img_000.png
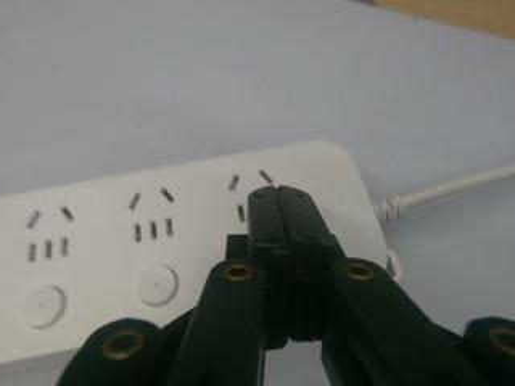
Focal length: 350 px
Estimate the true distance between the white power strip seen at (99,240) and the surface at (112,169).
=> Approximately 6.2 cm.
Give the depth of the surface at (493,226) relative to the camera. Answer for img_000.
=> Approximately 17.9 cm.
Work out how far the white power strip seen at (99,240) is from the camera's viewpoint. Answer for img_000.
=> Approximately 14.1 cm.
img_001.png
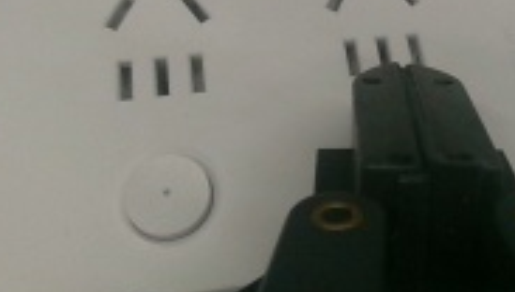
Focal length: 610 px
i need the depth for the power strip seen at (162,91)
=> Approximately 12.0 cm.
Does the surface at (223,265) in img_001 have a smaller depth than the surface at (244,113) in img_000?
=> Yes.
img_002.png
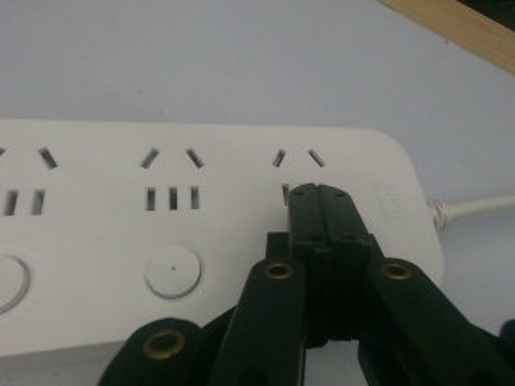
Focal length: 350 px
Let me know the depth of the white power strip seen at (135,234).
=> Approximately 10.4 cm.
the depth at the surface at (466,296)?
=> Approximately 14.7 cm.
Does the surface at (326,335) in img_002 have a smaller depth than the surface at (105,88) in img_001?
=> Yes.
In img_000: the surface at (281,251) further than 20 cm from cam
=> No.
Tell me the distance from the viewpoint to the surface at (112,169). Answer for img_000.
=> Approximately 19.2 cm.
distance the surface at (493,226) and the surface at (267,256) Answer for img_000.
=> Approximately 15.3 cm.
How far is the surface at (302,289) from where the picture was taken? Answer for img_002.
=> Approximately 6.6 cm.
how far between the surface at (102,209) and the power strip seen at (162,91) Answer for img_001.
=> Approximately 2.5 cm.
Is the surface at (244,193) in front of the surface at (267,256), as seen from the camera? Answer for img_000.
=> No.
